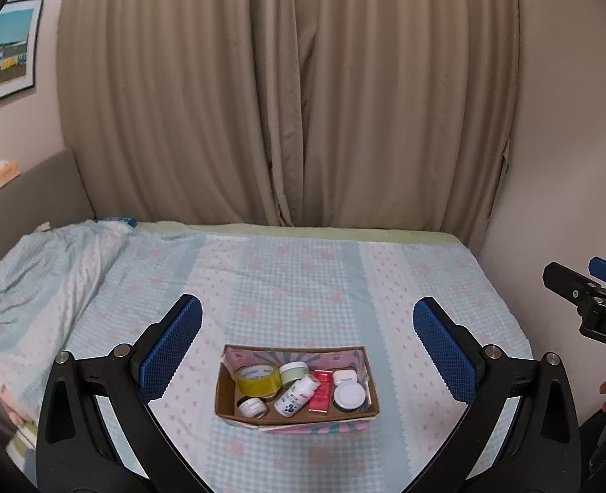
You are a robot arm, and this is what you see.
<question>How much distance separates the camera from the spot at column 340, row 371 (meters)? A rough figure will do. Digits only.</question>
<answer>0.55</answer>
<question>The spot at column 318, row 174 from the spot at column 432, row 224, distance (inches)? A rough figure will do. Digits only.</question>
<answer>22</answer>
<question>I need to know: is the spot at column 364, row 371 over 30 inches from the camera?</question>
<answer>no</answer>
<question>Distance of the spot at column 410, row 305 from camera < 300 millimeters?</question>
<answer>no</answer>
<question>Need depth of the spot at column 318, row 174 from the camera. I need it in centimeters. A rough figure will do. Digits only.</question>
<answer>98</answer>
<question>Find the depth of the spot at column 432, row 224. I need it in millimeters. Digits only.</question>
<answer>1045</answer>
